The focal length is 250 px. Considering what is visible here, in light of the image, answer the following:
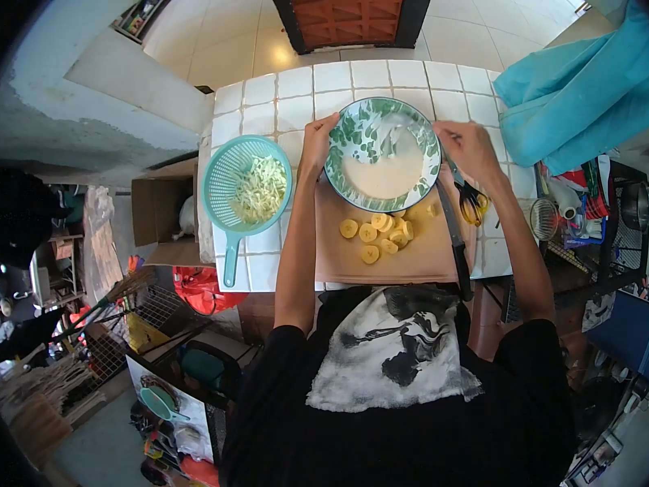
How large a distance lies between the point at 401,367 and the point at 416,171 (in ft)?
1.109

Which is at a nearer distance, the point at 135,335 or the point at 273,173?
the point at 273,173

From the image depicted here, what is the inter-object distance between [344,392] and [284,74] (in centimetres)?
59.0

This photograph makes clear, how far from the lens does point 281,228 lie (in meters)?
0.495

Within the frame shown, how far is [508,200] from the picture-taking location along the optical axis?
28.6 cm

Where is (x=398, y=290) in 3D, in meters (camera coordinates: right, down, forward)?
(0.122, 0.078, 0.395)

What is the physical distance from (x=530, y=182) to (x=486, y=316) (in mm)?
764

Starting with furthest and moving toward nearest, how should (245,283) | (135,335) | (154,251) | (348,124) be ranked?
(135,335)
(154,251)
(245,283)
(348,124)

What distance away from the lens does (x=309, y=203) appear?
41.8 centimetres

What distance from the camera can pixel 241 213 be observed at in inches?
18.86

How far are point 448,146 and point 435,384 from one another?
330 mm

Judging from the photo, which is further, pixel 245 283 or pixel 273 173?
pixel 245 283

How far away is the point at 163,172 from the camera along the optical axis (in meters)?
0.710

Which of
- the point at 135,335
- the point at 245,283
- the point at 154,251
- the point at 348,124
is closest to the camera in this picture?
the point at 348,124

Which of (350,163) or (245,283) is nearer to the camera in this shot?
(350,163)

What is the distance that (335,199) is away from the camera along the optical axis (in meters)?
0.465

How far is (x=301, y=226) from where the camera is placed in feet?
1.326

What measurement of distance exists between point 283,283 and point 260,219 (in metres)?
0.142

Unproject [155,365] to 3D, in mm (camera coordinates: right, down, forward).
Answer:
(-919, 637, 975)

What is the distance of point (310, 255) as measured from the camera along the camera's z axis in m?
0.414

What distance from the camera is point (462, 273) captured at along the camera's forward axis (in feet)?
1.414

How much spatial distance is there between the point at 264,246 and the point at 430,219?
33.5 cm

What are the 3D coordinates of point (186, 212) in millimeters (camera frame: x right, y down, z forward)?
(-528, -119, 840)
